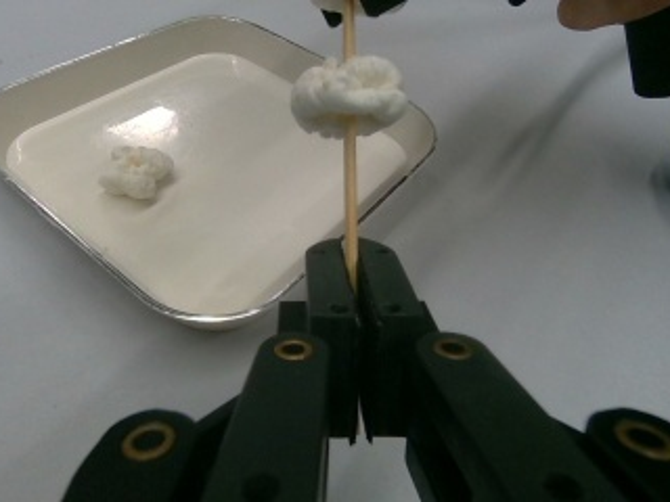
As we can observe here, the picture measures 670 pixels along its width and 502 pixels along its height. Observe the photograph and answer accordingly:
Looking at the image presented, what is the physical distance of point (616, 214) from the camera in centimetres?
21.6

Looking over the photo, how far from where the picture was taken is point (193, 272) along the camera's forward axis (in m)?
0.155

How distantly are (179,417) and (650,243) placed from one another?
21.7cm

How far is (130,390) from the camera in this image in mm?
128

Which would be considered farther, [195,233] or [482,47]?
[482,47]

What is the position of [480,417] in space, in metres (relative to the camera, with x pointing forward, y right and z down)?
(0.057, 0.018, 0.020)

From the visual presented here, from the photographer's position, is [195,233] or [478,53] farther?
[478,53]

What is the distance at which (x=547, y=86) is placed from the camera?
0.936ft

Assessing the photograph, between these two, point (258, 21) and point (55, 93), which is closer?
point (55, 93)

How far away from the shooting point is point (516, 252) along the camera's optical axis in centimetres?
19.0

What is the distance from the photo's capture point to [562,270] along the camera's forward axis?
188 mm

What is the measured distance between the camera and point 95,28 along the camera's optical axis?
0.820 feet

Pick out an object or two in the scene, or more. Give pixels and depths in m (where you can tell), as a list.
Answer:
- tray (132, 235): 0.160 m
- skewer (350, 157)

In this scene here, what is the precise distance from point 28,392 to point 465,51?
30.0cm

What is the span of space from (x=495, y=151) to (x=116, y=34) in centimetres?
21.8

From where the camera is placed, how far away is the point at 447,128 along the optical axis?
9.44 inches

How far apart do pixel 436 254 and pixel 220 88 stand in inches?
5.34

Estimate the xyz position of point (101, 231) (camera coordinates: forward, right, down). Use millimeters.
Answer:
(159, -85, -7)
